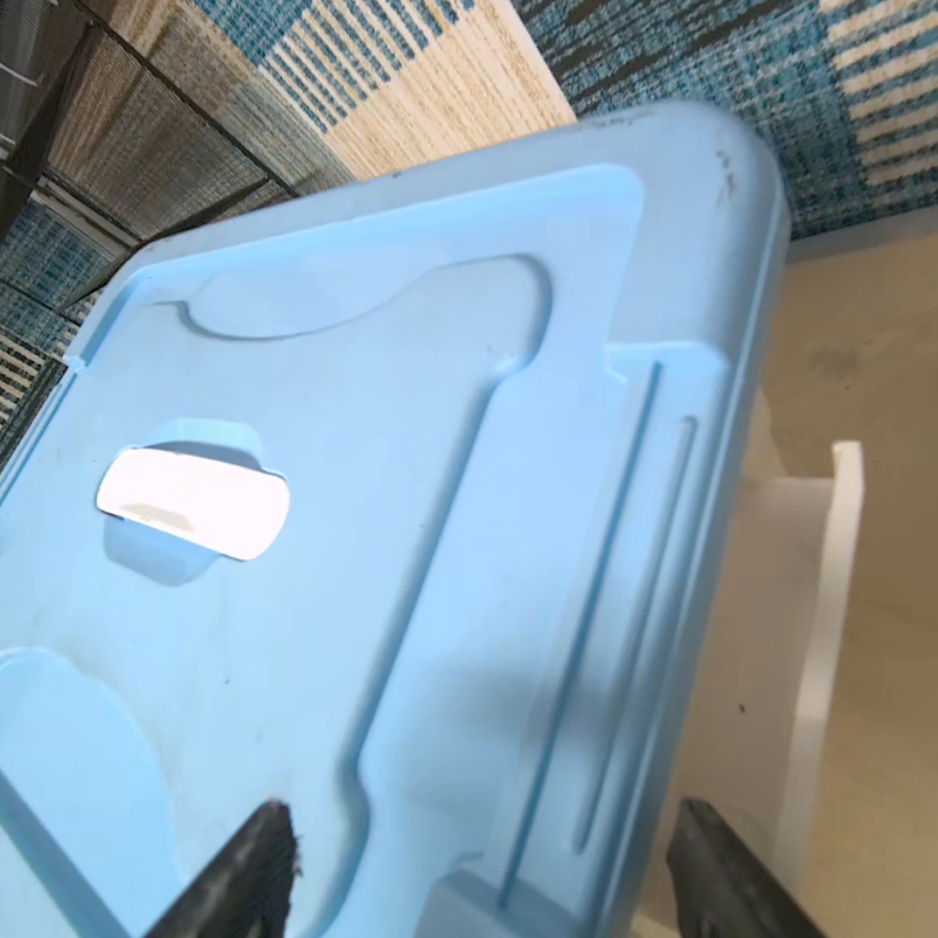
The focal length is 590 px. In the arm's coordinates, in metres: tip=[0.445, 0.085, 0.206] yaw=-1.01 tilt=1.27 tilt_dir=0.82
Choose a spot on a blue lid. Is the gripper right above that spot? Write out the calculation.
Blue lid: pixel (467, 343)
Where the gripper would land: (477, 844)
Offset right in the image ≈ 0.010 m
Offset up in the image ≈ 0.100 m
Image right, in the arm's axes = (cos(yaw), sin(yaw)) = (cos(-1.01), sin(-1.01)) = (0.532, -0.847)
Image up, in the arm's axes = (-sin(yaw), cos(yaw)) = (0.847, 0.532)
Move = offset right * image right + offset up * image up = 0.010 * (0.532, -0.847) + 0.100 * (0.847, 0.532) = (0.090, 0.045) m
Goal = tip + move = (0.445, 0.085) + (0.090, 0.045) = (0.535, 0.130) m
Distance to move = sqrt(0.090^2 + 0.045^2) = 0.101 m
Lined up (within 0.02 m)? 0.101 >= 0.02, so no
